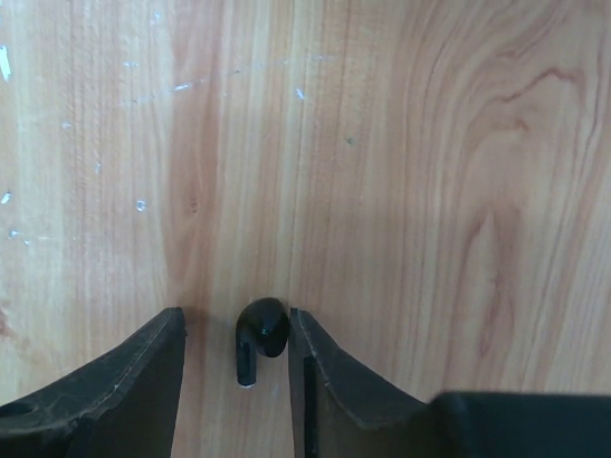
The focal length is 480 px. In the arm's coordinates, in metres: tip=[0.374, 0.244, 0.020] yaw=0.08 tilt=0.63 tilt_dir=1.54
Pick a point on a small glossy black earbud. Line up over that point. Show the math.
Small glossy black earbud: pixel (263, 326)
Going straight down, the gripper lands at: (230, 318)
Offset right in the picture ≈ 0.010 m
Offset up in the picture ≈ 0.000 m
Picture right, in the arm's axes = (cos(yaw), sin(yaw)) = (cos(0.08), sin(0.08)) = (0.997, 0.080)
Picture up, in the arm's axes = (-sin(yaw), cos(yaw)) = (-0.080, 0.997)
Move = offset right × picture right + offset up × picture up = 0.010 × (0.997, 0.080) + 0.000 × (-0.080, 0.997) = (0.010, 0.001) m
Goal = tip + move = (0.374, 0.244) + (0.010, 0.001) = (0.384, 0.245) m
Distance to move = √(0.010² + 0.001²) = 0.010 m
Lined up before moving (within 0.02 m)? 0.010 < 0.02, so yes
